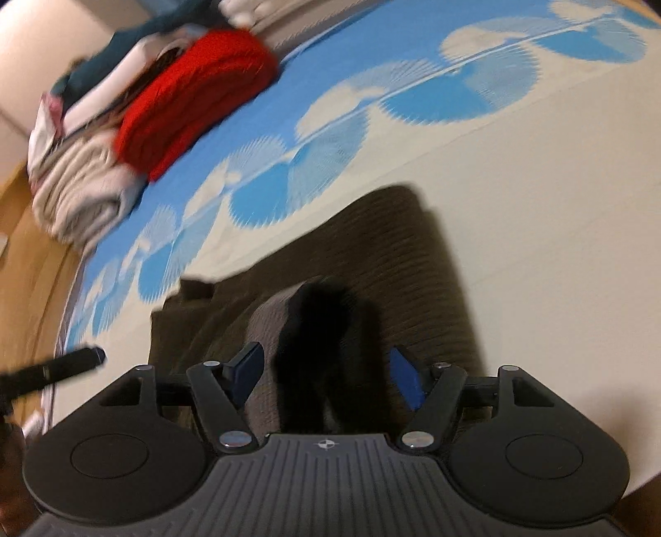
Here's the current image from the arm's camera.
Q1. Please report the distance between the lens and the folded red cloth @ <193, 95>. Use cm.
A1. About 72.1 cm

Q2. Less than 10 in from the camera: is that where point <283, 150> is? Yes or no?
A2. No

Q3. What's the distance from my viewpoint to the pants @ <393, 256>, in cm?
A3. About 23.0 cm

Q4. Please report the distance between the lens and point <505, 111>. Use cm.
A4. About 28.9 cm

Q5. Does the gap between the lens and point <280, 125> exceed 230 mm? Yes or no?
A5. Yes

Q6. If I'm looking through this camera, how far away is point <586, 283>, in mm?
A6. About 175 mm

